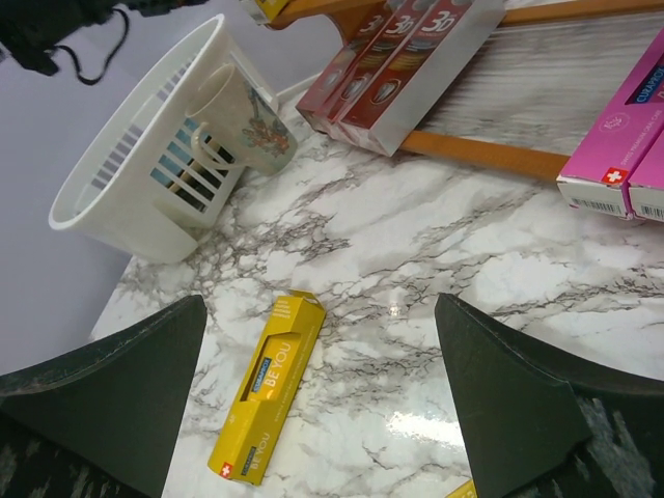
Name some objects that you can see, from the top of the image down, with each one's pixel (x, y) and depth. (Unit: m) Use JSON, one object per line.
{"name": "red and white box", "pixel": [377, 19], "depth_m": 0.507}
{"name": "white floral mug", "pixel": [226, 107], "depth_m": 0.510}
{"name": "red and white box", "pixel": [328, 109], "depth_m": 0.463}
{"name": "pink box", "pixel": [596, 176], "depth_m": 0.232}
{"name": "white plastic basket", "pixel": [138, 189], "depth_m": 0.526}
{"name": "yellow toothpaste box", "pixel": [245, 445], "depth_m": 0.326}

